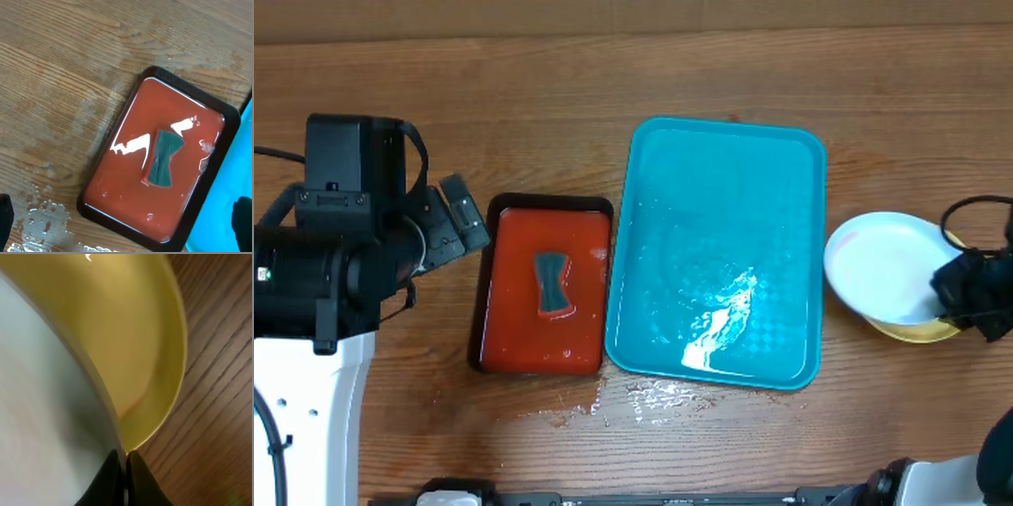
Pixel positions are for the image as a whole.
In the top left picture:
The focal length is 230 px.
How much further along its pointing direction must the tool tip go to reach the level of the red tray at (x=122, y=183)?
a: 51 centimetres
b: 24 centimetres

b: 24 centimetres

